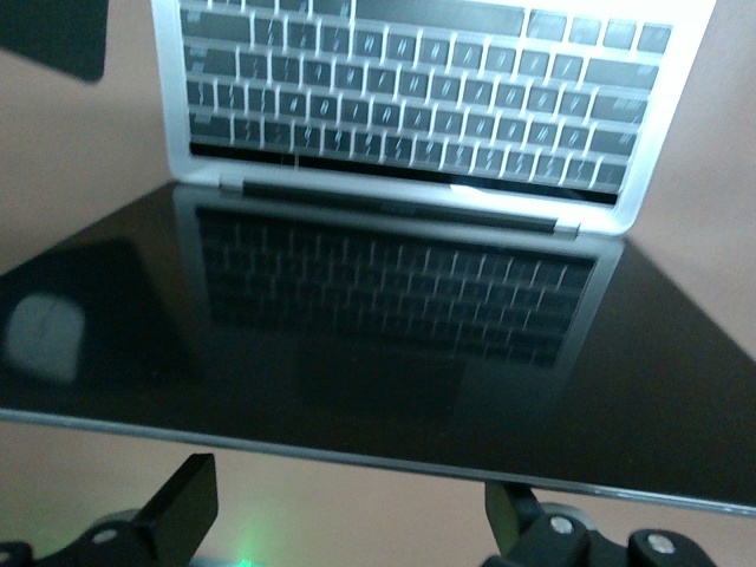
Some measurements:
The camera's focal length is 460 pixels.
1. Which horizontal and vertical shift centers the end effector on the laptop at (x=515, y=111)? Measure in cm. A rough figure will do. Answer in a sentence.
Shift it 9cm to the right and 16cm up.
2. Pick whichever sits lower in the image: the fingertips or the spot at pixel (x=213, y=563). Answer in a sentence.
The spot at pixel (x=213, y=563) is lower in the image.
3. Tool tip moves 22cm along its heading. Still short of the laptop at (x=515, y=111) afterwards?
no
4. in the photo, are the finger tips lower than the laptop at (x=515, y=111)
Yes.
